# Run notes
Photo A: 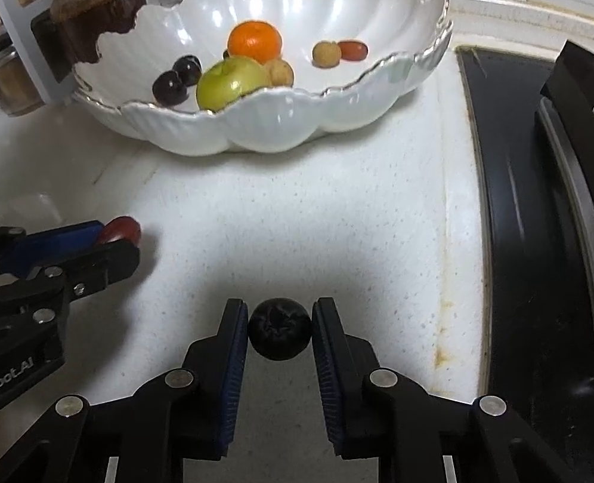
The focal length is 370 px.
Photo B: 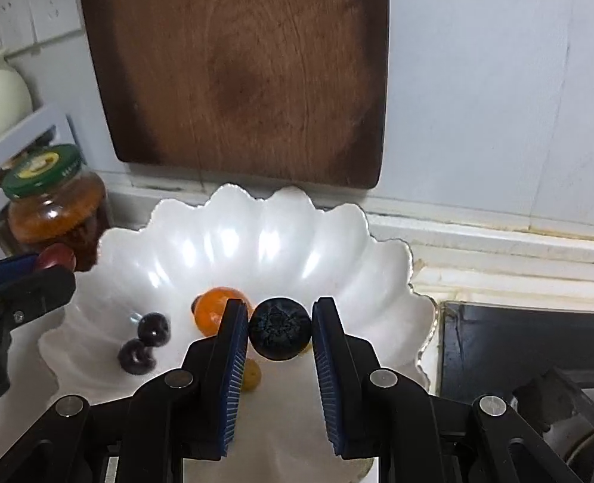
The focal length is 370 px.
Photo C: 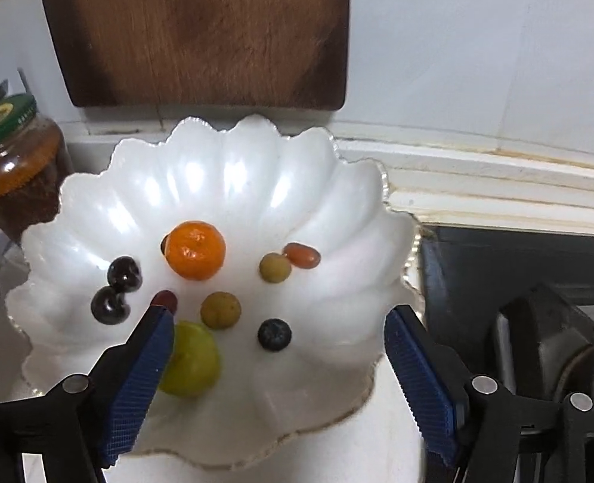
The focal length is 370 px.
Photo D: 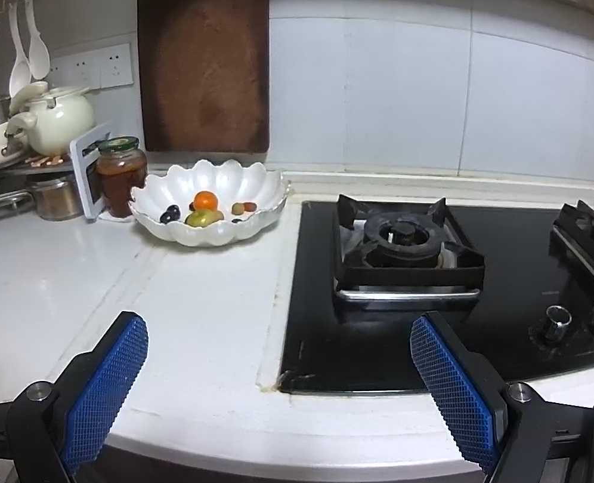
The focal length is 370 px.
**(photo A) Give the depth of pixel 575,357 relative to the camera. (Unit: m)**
0.120 m.

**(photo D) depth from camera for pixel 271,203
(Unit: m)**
0.676 m.

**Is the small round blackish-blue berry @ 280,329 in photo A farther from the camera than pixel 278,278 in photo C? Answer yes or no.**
No.

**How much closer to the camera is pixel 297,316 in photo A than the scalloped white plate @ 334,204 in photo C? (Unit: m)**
0.177 m.

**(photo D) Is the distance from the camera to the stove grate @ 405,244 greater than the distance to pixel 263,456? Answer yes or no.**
Yes.

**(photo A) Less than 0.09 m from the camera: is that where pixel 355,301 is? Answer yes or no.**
No.

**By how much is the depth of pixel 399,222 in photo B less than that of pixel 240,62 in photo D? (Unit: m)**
0.284 m.

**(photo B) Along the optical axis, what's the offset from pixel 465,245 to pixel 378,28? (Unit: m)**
-0.121 m.

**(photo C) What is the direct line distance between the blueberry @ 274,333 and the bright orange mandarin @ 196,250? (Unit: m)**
0.082 m.

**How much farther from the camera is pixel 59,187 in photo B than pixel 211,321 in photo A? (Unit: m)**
0.095 m.

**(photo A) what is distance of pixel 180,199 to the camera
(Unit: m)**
0.216 m.

